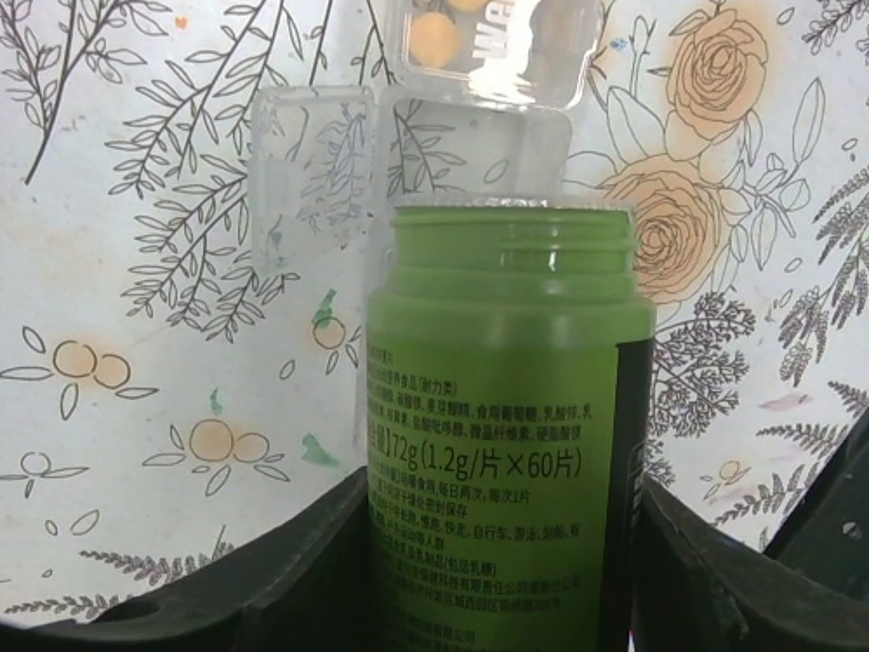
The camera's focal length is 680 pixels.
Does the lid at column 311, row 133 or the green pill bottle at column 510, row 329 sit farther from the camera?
the lid
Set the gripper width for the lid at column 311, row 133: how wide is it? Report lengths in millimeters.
26 mm
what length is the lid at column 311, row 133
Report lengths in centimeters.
3.7 cm
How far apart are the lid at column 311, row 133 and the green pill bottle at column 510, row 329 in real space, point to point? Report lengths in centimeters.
8.4 cm
